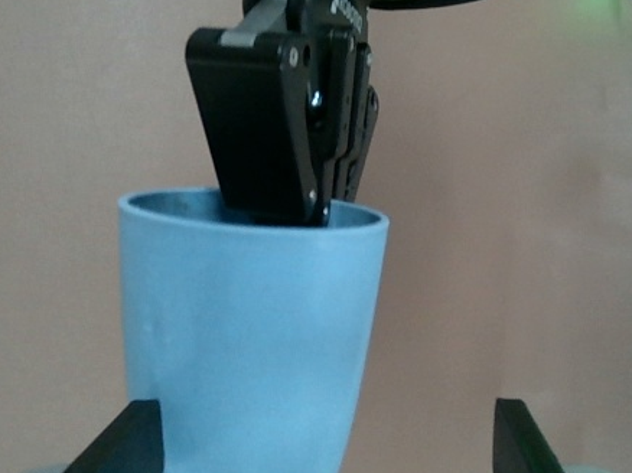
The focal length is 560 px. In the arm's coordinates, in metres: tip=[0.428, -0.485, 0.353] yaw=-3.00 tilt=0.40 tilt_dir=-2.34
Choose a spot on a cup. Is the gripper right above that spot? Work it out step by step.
Cup: pixel (248, 316)
Where the gripper would land: (328, 432)
Offset right in the image ≈ -0.026 m
Offset up in the image ≈ 0.035 m
Image right, in the arm's axes = (cos(yaw), sin(yaw)) = (cos(-3.00), sin(-3.00)) = (-0.990, -0.141)
Image up, in the arm's axes = (-sin(yaw), cos(yaw)) = (0.141, -0.990)
Move = offset right * image right + offset up * image up = -0.026 * (-0.990, -0.141) + 0.035 * (0.141, -0.990) = (0.031, -0.031) m
Goal = tip + move = (0.428, -0.485) + (0.031, -0.031) = (0.459, -0.516) m
Length of the move = sqrt(0.031^2 + (-0.031)^2) = 0.044 m
Lined up (within 0.02 m)? 0.044 >= 0.02, so no
